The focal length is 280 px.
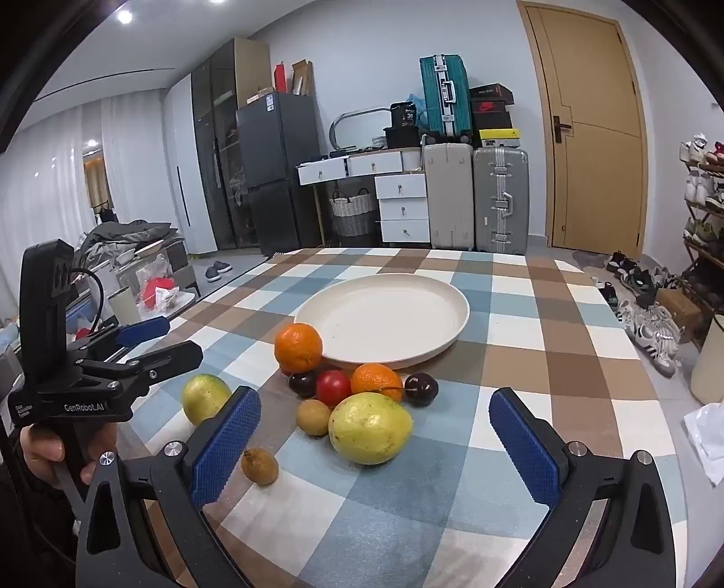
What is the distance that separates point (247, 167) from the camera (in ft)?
7.69

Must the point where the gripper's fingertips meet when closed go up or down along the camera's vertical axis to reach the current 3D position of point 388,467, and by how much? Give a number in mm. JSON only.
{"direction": "down", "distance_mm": 86}

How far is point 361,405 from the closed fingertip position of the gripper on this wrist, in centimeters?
6.5

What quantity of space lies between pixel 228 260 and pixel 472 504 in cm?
338.9

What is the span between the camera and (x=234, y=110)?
217.6 cm

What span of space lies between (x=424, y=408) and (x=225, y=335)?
333 mm

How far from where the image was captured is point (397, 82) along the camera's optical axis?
1.85m

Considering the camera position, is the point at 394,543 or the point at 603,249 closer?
the point at 394,543

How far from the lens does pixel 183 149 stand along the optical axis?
2614 millimetres

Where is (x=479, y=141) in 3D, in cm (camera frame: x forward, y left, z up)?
(166.3, -77.2, 126.2)

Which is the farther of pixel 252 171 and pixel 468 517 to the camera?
pixel 252 171

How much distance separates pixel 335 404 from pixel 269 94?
2.79 metres

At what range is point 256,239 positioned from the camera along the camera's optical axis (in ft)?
9.66

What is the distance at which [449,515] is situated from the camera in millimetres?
151

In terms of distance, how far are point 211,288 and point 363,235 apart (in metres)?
1.47

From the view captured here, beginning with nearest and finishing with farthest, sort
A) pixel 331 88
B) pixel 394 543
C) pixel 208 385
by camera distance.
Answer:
1. pixel 394 543
2. pixel 208 385
3. pixel 331 88

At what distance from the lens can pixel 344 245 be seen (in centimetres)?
244.2

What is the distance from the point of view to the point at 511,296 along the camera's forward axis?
414 mm

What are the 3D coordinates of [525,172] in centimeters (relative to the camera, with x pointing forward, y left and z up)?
(150.3, -101.1, 94.6)

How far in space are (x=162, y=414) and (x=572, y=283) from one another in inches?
26.97

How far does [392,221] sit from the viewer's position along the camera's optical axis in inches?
84.87

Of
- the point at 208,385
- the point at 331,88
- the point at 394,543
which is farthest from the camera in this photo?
the point at 331,88

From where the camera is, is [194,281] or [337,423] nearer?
[337,423]

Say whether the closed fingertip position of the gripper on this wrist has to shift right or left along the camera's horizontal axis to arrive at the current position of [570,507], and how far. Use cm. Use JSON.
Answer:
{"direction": "right", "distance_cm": 4.5}

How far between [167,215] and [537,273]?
4.34 m

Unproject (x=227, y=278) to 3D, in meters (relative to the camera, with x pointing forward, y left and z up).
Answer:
(2.342, 1.388, 0.323)

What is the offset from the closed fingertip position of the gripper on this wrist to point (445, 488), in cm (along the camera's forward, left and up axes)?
(4.3, -5.1, -9.4)
